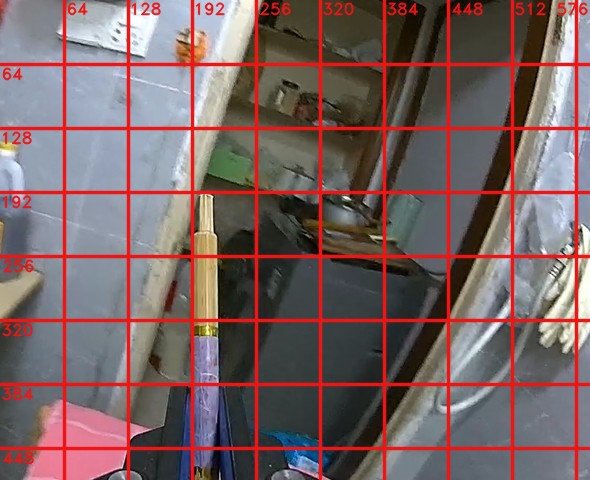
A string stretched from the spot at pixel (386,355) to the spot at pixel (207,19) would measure 1.14m.
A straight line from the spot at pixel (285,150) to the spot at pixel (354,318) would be 1.08m long.
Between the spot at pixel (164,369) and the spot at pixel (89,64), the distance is 1.46m.
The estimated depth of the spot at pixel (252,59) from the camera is 1.94m.
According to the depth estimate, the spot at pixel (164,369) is 1.78m from the camera.
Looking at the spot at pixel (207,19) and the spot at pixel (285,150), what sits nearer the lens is the spot at pixel (207,19).
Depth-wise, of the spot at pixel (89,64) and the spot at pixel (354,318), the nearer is the spot at pixel (89,64).
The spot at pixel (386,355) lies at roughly 1.39m from the camera.
